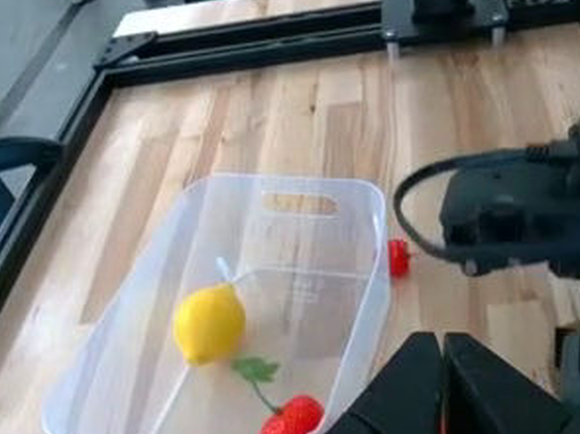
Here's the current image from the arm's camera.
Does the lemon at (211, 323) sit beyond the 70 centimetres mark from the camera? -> no
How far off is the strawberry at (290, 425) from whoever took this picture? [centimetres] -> 37.3 centimetres
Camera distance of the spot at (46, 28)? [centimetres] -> 326.3 centimetres
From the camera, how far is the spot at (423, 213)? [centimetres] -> 48.7 centimetres
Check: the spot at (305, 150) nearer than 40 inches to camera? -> yes
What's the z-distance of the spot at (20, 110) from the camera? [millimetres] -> 2736 millimetres
